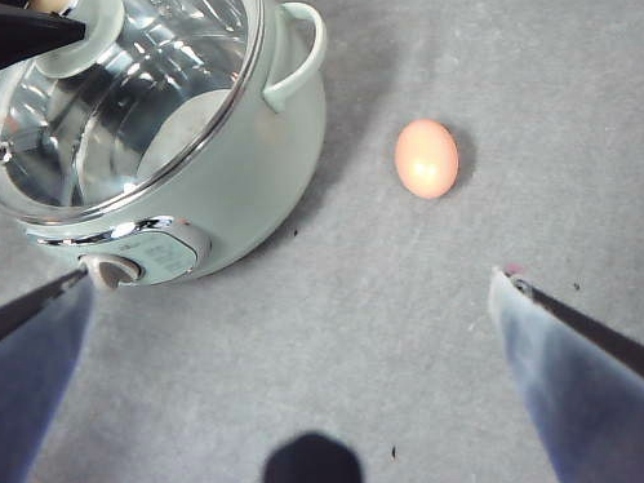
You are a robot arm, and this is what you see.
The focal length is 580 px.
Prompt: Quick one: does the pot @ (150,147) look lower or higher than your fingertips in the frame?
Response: higher

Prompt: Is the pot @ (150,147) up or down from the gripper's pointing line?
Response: down

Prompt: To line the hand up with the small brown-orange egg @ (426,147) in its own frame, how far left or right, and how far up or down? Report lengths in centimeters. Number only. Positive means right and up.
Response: (+8, -5)

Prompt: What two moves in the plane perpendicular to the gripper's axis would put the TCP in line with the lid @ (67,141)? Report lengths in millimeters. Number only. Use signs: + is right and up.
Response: (-191, -74)

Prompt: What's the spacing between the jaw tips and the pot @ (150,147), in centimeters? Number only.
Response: 40

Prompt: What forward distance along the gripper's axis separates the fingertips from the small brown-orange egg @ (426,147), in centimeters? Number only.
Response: 26

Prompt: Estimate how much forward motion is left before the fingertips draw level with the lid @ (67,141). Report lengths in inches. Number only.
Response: 13

